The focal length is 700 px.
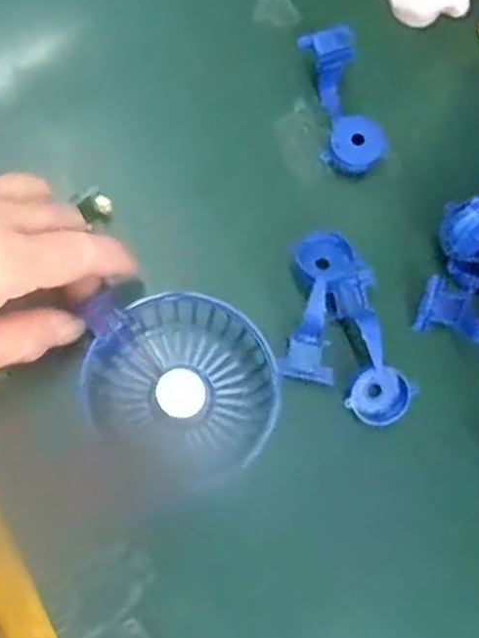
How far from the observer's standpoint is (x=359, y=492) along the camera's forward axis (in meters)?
0.40

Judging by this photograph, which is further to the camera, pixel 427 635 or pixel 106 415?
pixel 427 635

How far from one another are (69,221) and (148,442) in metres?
0.12

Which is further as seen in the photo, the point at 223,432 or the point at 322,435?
the point at 322,435

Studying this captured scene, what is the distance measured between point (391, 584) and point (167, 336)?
0.635ft

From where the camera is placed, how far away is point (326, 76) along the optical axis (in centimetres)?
38.4

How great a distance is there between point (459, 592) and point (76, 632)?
0.20 meters

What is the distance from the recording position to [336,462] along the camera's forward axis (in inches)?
15.83

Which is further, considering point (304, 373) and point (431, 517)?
point (431, 517)

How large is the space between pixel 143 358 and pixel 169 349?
1.4 cm

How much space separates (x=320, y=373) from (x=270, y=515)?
0.12m

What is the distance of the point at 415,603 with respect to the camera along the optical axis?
0.40 meters

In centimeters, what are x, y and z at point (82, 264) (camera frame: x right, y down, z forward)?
(-6.8, -2.3, 29.6)

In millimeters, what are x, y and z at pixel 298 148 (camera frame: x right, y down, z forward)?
(31, -93, 393)

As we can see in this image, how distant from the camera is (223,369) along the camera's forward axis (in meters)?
0.35

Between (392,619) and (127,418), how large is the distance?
0.633 ft

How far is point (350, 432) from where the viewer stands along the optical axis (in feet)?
1.29

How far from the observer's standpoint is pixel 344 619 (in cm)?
41.4

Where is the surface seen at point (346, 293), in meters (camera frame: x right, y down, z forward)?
(0.052, -0.012, 0.355)

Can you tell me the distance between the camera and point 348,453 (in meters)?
0.40

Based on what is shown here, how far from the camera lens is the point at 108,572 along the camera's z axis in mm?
328
